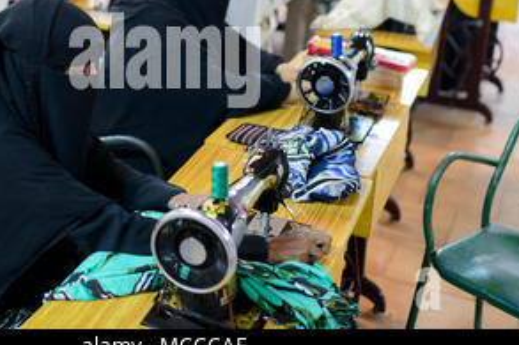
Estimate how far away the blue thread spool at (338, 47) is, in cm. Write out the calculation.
Edges: (337, 33), (337, 58)
Real size ≈ 7.1 cm
Size in the image = 58 - 33 = 25 px
Focal length ≈ 790 px
Distance = focal length × real size / size in the image = 790 × 7.1 / 25 = 224.4 cm
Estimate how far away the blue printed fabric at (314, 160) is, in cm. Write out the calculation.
Edges: (279, 144), (357, 144)
Real size ≈ 20.0 cm
Size in the image = 357 - 279 = 78 px
Distance = focal length × real size / size in the image = 790 × 20.0 / 78 = 202.6 cm
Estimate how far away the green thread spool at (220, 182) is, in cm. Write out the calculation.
Edges: (219, 161), (219, 201)
Real size ≈ 7.1 cm
Size in the image = 201 - 161 = 40 px
Distance = focal length × real size / size in the image = 790 × 7.1 / 40 = 140.2 cm
